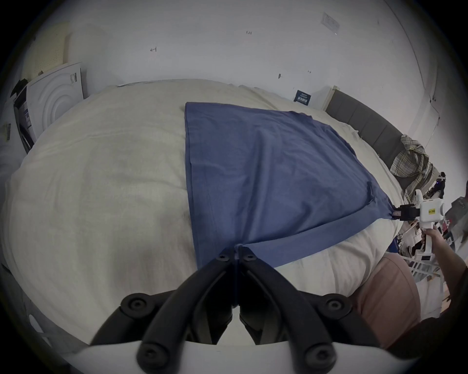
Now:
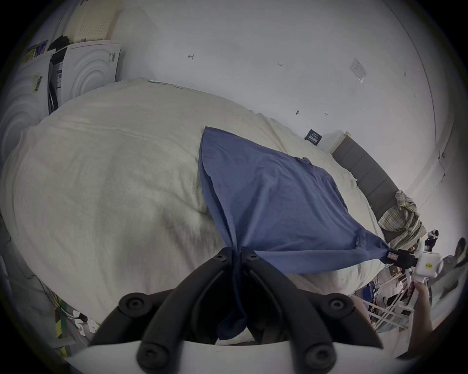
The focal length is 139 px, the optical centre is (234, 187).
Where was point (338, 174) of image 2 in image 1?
[338, 128]
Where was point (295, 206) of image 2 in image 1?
[312, 163]
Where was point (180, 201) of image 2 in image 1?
[173, 187]
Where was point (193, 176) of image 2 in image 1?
[184, 155]
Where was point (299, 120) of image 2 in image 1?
[283, 84]
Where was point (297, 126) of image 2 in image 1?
[283, 90]
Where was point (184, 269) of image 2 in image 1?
hidden
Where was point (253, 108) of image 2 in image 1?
[233, 82]
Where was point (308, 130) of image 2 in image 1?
[296, 91]
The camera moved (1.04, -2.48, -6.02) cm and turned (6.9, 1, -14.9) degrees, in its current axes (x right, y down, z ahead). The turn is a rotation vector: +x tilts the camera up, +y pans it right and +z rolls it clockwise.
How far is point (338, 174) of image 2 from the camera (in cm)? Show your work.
Same point in image 1: (338, 128)
Lens distortion: too large to triangulate
Estimated depth ≈ 83.0 cm
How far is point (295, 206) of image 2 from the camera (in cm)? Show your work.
Same point in image 1: (312, 163)
Lens distortion: too large to triangulate
Estimated depth ≈ 33.7 cm
